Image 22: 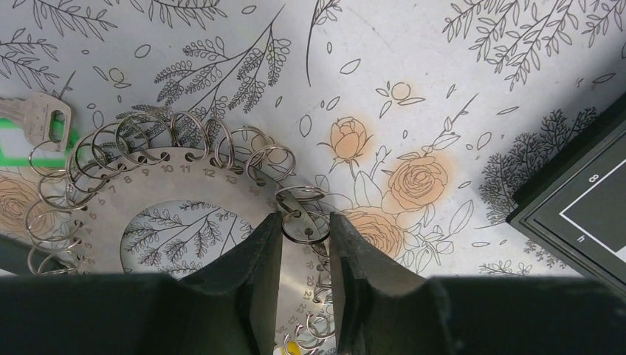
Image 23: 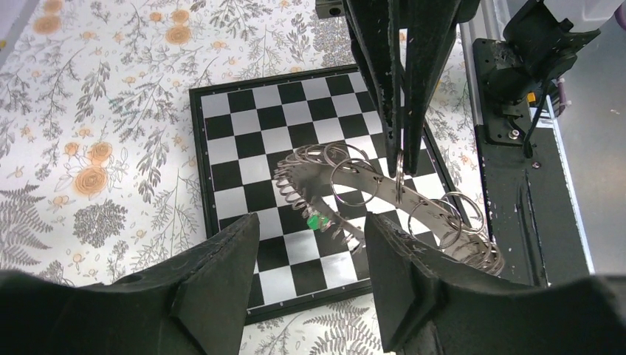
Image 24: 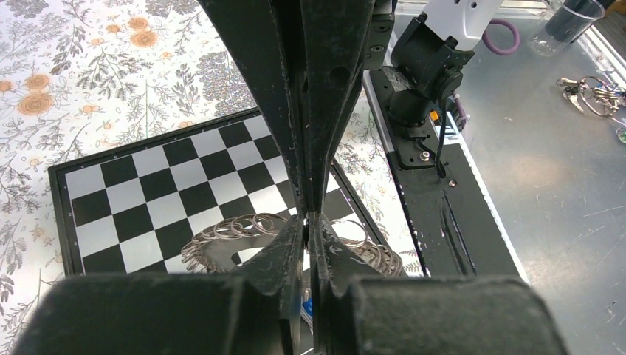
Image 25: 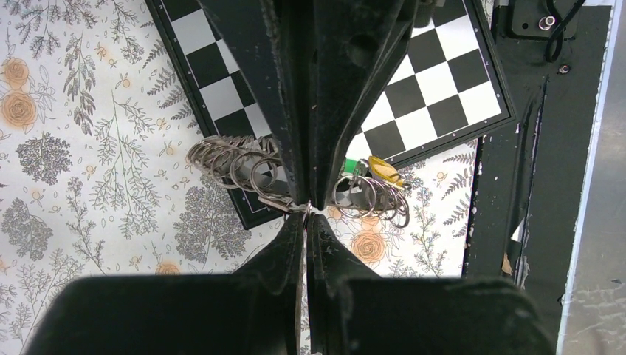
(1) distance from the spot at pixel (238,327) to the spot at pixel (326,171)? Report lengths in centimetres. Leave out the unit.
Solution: 8.4
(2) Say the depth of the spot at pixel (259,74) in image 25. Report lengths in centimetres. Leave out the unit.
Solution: 8.8
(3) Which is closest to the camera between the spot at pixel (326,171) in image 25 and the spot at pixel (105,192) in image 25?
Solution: spot at pixel (326,171) in image 25
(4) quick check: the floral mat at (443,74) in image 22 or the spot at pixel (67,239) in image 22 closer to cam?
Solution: floral mat at (443,74) in image 22
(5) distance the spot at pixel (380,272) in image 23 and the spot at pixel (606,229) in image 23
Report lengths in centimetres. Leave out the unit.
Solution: 48.5
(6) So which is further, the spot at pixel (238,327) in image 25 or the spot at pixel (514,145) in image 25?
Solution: spot at pixel (514,145) in image 25
